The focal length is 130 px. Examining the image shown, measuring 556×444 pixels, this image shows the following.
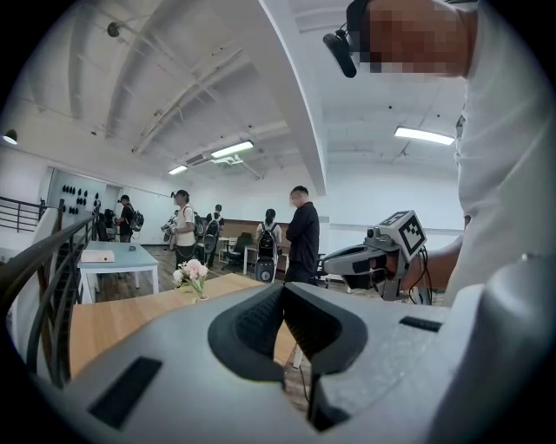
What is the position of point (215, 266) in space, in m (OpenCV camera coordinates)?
(-1.789, 1.310, 3.280)

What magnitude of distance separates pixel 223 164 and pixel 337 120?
325.5 cm

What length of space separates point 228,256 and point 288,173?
2918mm

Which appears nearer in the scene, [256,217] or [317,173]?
[317,173]

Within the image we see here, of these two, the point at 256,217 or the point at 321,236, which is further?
the point at 256,217

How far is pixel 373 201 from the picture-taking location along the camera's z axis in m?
2.756

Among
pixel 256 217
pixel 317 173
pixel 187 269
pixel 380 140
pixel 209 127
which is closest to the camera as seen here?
pixel 187 269

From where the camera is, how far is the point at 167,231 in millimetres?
1511

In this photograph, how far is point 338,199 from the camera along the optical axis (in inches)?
121.61

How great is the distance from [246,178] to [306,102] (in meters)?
3.695

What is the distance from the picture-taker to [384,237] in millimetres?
199

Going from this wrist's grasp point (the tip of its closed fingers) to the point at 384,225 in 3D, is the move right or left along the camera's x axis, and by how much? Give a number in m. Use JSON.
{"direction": "right", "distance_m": 0.187}

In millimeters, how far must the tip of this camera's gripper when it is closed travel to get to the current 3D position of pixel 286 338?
567

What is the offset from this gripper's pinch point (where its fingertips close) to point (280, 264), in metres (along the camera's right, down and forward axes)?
(-0.021, 1.211, 3.390)

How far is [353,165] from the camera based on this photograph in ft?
9.828

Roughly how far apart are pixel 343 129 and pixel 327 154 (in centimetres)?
75.7

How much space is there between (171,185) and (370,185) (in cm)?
711.1

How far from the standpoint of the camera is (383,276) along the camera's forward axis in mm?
189

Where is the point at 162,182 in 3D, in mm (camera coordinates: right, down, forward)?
(-4839, -1524, 4194)

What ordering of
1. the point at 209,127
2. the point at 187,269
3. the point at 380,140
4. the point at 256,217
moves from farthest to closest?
the point at 256,217 → the point at 209,127 → the point at 380,140 → the point at 187,269

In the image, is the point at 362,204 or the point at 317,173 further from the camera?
the point at 362,204

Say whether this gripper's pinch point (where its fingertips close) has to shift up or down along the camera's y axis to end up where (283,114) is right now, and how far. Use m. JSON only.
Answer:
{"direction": "up", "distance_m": 0.937}

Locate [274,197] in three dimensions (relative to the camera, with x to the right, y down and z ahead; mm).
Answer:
(-165, -650, 3765)

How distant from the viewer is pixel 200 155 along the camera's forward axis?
2.779 metres

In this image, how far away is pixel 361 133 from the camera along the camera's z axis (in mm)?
2202

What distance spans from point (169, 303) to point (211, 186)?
5.048 m

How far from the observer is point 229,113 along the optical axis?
211.6 cm
